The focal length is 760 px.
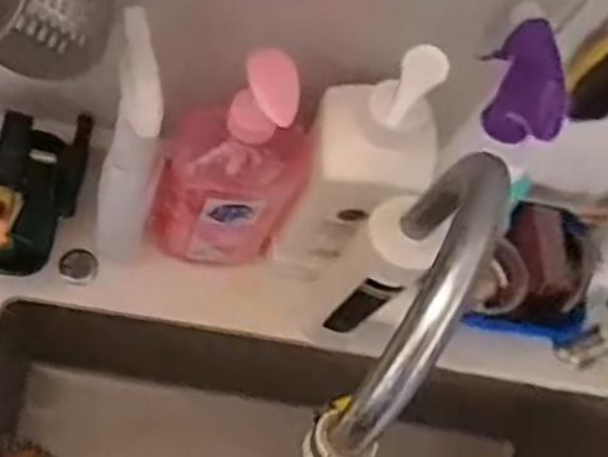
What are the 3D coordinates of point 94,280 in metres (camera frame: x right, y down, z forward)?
(-0.200, 0.049, 0.699)

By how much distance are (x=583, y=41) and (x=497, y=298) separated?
10.33 inches

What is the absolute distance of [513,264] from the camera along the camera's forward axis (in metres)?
0.76

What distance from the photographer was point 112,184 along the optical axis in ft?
1.92

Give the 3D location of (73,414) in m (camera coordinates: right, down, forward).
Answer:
(-0.263, 0.212, 0.825)

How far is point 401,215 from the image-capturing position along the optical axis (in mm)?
550

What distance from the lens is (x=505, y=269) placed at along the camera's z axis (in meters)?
0.76

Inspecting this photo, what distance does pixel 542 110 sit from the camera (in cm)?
52.0

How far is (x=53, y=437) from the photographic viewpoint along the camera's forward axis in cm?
82.4

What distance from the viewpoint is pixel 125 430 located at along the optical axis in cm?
83.4

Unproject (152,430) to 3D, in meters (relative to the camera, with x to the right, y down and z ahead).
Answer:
(-0.172, 0.229, 0.834)

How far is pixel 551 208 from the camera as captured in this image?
0.77 metres

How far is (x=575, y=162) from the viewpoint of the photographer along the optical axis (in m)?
0.82
